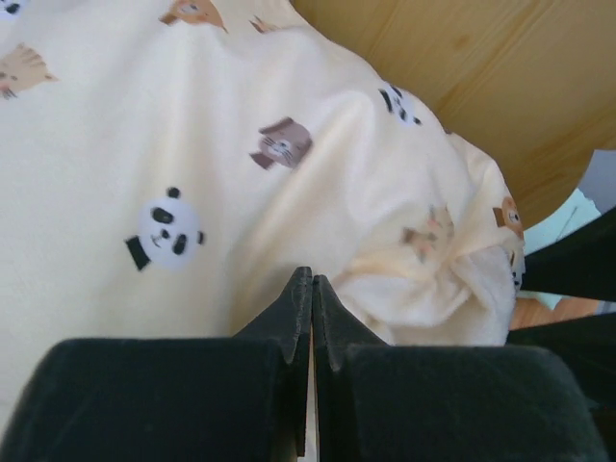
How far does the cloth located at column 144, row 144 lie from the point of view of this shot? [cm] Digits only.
14.2
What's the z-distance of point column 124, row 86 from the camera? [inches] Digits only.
5.8
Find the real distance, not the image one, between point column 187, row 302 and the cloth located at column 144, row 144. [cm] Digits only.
6.2
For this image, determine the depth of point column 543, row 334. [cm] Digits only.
17.5
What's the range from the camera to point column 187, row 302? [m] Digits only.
0.134
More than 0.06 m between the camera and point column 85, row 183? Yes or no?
yes
